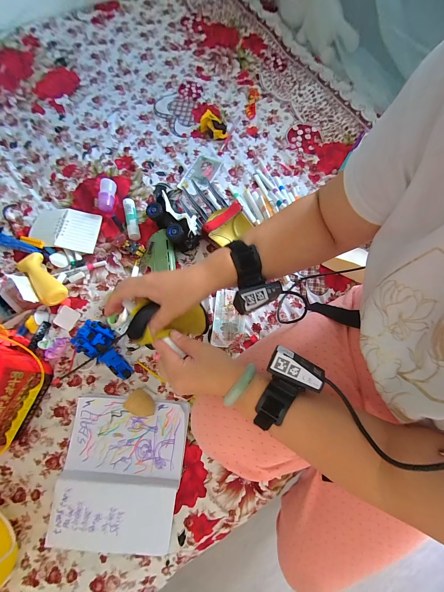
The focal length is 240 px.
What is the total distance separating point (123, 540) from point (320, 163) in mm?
948

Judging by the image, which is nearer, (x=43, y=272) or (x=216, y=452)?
(x=216, y=452)

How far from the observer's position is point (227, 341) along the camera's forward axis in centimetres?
48.2

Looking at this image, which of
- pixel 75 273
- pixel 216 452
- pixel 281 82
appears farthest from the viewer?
pixel 281 82

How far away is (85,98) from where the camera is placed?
799 mm

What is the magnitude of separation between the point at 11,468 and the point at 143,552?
280 millimetres

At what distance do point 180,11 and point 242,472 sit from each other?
1351mm

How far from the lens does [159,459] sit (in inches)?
16.53

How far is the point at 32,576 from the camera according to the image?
35.5cm

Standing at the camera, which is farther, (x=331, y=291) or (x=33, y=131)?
(x=33, y=131)

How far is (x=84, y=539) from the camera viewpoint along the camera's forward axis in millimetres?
370

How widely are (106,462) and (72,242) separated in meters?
0.466

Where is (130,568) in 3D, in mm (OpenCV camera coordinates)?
(-156, 475, 359)

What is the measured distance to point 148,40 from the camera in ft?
2.971

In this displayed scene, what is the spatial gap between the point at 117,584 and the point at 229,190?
2.717 ft

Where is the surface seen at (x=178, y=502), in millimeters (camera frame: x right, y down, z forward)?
(-77, 380, 388)

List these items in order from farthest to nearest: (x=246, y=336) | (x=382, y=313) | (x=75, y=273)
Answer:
(x=75, y=273) → (x=246, y=336) → (x=382, y=313)

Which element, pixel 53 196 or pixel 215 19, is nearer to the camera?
pixel 53 196

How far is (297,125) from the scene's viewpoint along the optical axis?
0.747 meters

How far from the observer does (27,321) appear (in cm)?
50.3

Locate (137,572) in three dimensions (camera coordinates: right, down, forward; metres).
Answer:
(-0.146, 0.485, 0.360)

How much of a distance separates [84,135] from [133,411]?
0.720m

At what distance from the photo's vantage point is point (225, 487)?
396 mm
